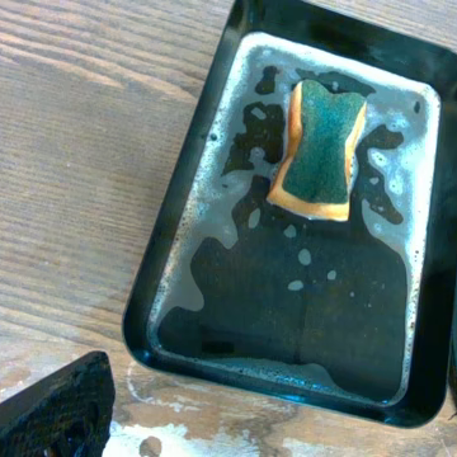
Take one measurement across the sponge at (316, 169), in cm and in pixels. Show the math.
Physical span: about 9.0 cm
Endpoints: (305, 216), (334, 94)
Span in the image = sqrt((334 - 305)^2 + (216 - 94)^2) = 125 px
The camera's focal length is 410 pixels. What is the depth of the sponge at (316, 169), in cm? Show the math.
Distance = focal length * physical span / span in the image = 410 * 9.0 / 125 = 29.5 cm
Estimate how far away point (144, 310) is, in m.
0.249
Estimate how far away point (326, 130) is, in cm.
28.2
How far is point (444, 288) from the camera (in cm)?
27.2
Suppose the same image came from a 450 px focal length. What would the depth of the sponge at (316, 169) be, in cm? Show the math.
Distance = focal length * physical span / span in the image = 450 * 9.0 / 125 = 32.4 cm
